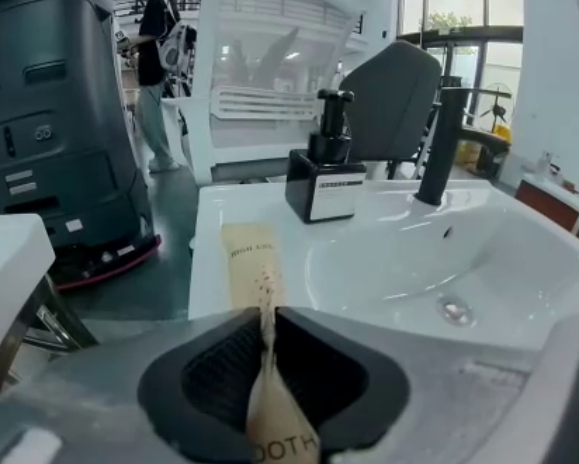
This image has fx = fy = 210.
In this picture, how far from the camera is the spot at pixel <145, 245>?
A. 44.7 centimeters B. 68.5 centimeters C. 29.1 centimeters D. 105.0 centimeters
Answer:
B
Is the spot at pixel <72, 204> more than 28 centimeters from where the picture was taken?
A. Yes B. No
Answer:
A
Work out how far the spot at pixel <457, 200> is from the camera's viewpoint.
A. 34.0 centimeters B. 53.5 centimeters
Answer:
A
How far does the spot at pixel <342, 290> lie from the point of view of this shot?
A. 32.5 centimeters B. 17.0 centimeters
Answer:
B
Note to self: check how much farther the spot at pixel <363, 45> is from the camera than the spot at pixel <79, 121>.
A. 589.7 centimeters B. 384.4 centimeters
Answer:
B
